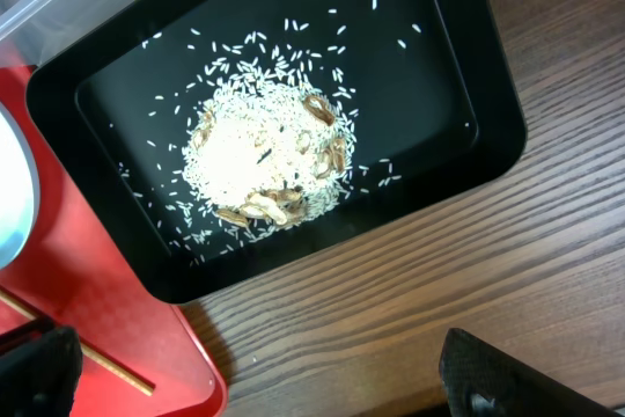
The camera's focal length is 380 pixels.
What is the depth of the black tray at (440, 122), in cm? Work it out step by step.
True span ≈ 27.0 cm
Edge pixels: (77, 185), (492, 21)
Span in pixels = √((492 − 77)² + (185 − 21)²) = 446 px
Distance from the camera = focal length × true span ÷ span in pixels = 380 × 27.0 ÷ 446 = 23.0 cm
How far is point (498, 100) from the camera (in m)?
0.220
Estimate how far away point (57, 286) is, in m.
0.338
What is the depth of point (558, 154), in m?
0.252
